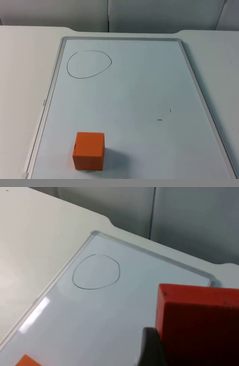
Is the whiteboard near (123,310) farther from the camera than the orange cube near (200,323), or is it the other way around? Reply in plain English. The whiteboard, it's more distant.
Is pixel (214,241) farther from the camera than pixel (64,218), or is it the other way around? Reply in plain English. Pixel (64,218), it's more distant.
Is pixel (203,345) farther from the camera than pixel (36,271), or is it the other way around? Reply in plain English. Pixel (36,271), it's more distant.
